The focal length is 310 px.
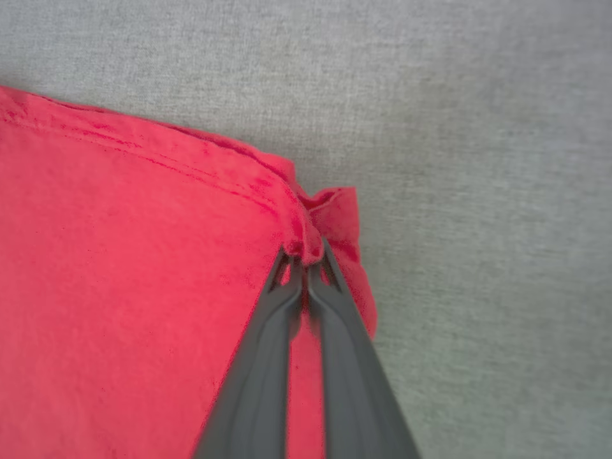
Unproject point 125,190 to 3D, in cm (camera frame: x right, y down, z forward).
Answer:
(-8.7, -1.9, 14.9)

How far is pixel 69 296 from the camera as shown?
15.8 cm

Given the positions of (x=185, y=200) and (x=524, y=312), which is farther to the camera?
(x=185, y=200)

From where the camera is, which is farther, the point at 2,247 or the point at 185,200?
the point at 2,247

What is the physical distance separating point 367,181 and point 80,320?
15.9 cm

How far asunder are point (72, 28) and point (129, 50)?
41 mm

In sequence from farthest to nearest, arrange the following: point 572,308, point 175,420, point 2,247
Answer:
point 2,247 → point 175,420 → point 572,308

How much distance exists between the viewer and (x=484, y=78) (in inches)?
4.71

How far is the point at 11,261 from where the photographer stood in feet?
0.55

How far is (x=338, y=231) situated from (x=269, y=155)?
0.138 feet

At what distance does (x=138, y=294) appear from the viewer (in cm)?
14.9

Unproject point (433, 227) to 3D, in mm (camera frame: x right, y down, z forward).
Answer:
(50, -1, 123)

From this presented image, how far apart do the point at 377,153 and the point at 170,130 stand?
0.09m

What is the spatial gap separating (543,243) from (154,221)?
0.534 ft

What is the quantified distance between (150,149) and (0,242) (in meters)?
0.11

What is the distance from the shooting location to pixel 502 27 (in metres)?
0.12

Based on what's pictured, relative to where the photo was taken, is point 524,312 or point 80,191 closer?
point 524,312

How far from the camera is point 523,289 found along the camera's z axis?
0.12 m

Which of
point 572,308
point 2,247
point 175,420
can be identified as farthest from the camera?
point 2,247

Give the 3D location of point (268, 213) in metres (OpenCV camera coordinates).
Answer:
(-0.016, -0.007, 0.133)

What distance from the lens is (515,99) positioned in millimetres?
118

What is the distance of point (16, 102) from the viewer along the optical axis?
0.16 m

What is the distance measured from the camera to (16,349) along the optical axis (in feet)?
0.55
